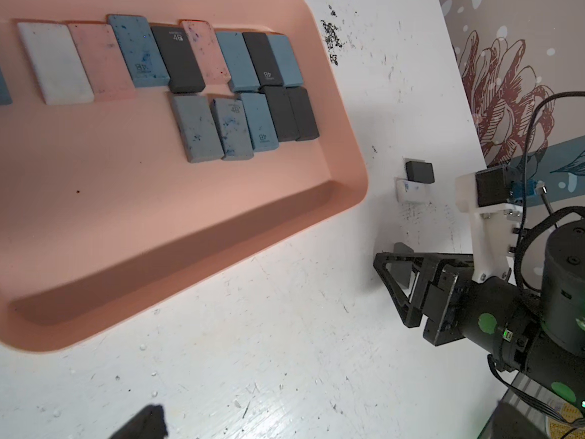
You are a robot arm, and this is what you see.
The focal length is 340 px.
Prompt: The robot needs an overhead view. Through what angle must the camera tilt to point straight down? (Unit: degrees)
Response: About 35 degrees

